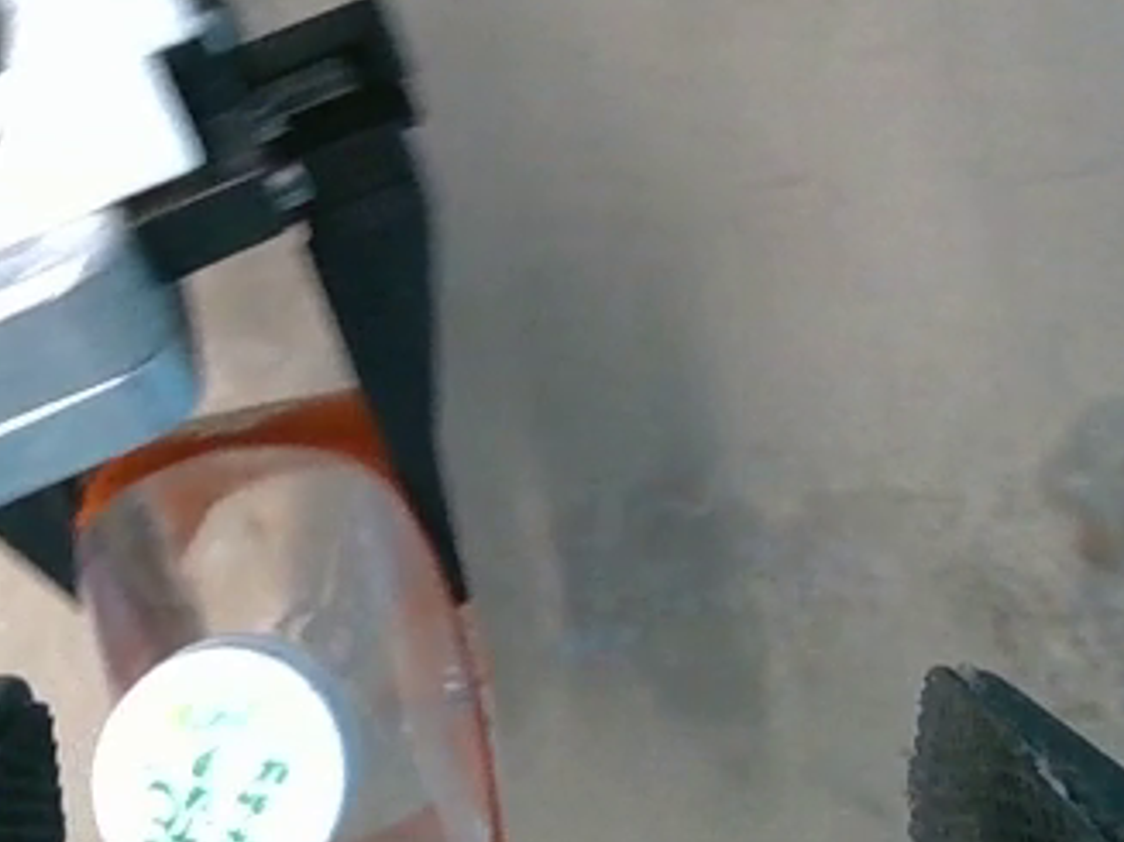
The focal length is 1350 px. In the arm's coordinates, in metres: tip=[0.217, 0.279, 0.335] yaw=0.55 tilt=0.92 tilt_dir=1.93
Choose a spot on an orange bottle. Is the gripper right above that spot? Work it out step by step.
Orange bottle: pixel (297, 781)
Going straight down, the gripper lands at: (351, 791)
Error right in the image: about -0.006 m
Error up in the image: about 0.001 m
Image right, in the arm's axes = (cos(yaw), sin(yaw)) = (cos(0.55), sin(0.55)) = (0.853, 0.523)
Image up, in the arm's axes = (-sin(yaw), cos(yaw)) = (-0.523, 0.853)
Move = error right * image right + error up * image up = -0.006 * (0.853, 0.523) + 0.001 * (-0.523, 0.853) = (-0.006, -0.002) m
Goal = tip + move = (0.217, 0.279) + (-0.006, -0.002) = (0.211, 0.277) m
Distance to move = sqrt((-0.006)^2 + (-0.002)^2) = 0.006 m
Lined up (within 0.02 m)? 0.006 < 0.02, so yes
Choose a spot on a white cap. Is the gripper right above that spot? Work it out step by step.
White cap: pixel (218, 757)
Going straight down, the gripper lands at: (351, 791)
Error right in the image: about -0.015 m
Error up in the image: about 0.004 m
Image right, in the arm's axes = (cos(yaw), sin(yaw)) = (cos(0.55), sin(0.55)) = (0.853, 0.523)
Image up, in the arm's axes = (-sin(yaw), cos(yaw)) = (-0.523, 0.853)
Move = error right * image right + error up * image up = -0.015 * (0.853, 0.523) + 0.004 * (-0.523, 0.853) = (-0.015, -0.004) m
Goal = tip + move = (0.217, 0.279) + (-0.015, -0.004) = (0.202, 0.275) m
Distance to move = sqrt((-0.015)^2 + (-0.004)^2) = 0.016 m
Lined up (within 0.02 m)? 0.016 < 0.02, so yes
